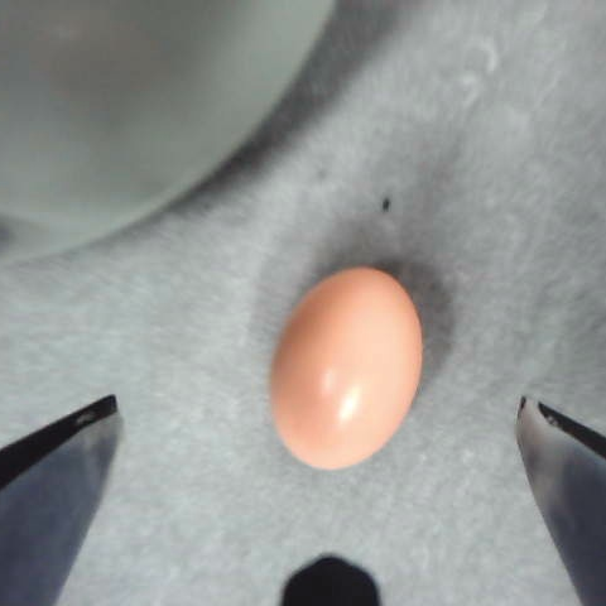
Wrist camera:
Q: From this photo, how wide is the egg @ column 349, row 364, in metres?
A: 0.04 m
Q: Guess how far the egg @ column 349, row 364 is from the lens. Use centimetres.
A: 16 cm
